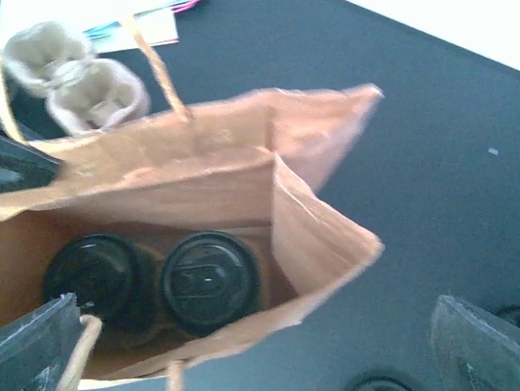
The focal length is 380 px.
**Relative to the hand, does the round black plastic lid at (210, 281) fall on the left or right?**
left

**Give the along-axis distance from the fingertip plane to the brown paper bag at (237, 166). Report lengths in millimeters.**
about 125 millimeters

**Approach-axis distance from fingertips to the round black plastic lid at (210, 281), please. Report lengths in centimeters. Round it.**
about 18 centimeters

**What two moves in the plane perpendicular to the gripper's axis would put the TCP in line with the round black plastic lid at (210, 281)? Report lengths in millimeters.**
36 millimeters to the left; 138 millimeters down

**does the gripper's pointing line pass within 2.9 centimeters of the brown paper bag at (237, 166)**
yep

